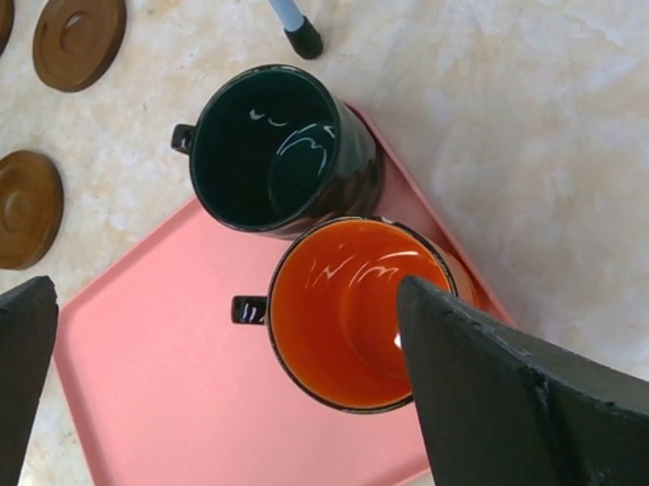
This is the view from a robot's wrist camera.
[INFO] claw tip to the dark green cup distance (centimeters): 22.8
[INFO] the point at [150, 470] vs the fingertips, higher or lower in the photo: lower
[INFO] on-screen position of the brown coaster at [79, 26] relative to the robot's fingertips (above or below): above
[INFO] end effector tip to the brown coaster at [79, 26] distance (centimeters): 43.1
